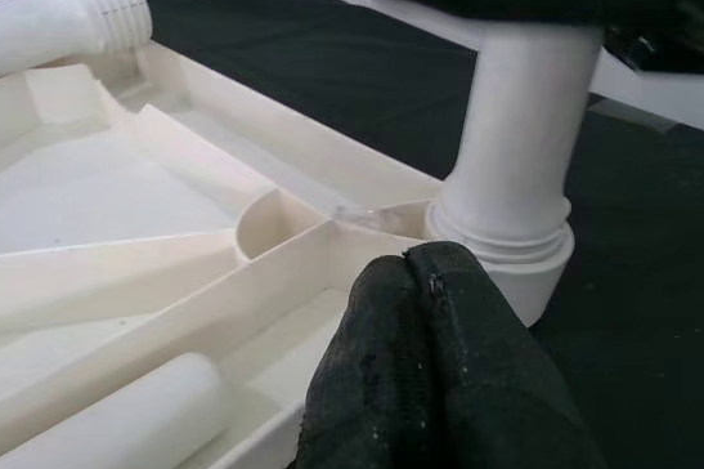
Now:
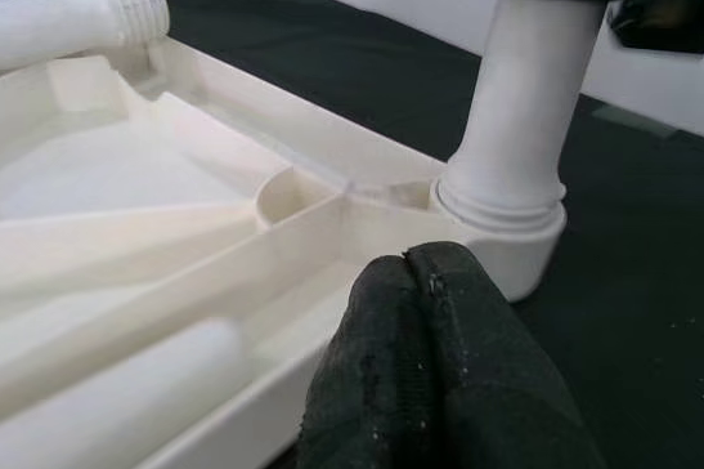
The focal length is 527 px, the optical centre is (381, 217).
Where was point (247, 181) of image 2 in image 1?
[232, 200]
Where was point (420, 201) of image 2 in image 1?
[414, 228]
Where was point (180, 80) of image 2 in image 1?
[166, 87]
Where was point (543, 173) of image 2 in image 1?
[547, 196]
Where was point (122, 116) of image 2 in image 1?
[105, 127]
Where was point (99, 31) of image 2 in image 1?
[78, 39]
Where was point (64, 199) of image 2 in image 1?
[41, 222]
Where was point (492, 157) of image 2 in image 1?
[490, 181]
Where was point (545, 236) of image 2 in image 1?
[551, 266]
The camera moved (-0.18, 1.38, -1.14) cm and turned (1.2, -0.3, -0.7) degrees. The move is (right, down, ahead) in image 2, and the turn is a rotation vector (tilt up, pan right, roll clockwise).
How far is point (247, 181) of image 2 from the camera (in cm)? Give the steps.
In image 1: (232, 200)
Lens distortion: small
Corrected for the turn = (232, 200) rotated by (-1.2, 0.3, 0.7) degrees = (235, 209)
Parallax in y = 209 - 181 = 28 px
Pixels from centre = 209 - 217 = -8 px
Depth = (focal length * move down - pixels from centre * move ahead) / parallax = (527 * 1.38 - (-8) * (-1.14)) / 28 = (727.26 - 9.12) / 28 = 718.14 / 28 = 25.6 cm
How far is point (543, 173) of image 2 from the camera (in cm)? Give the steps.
In image 1: (547, 196)
Lens distortion: small
Corrected for the turn = (547, 196) rotated by (-1.2, 0.3, 0.7) degrees = (550, 209)
Parallax in y = 209 - 173 = 36 px
Pixels from centre = 209 - 217 = -8 px
Depth = (focal length * move down - pixels from centre * move ahead) / parallax = (527 * 1.38 - (-8) * (-1.14)) / 36 = (727.26 - 9.12) / 36 = 718.14 / 36 = 19.9 cm
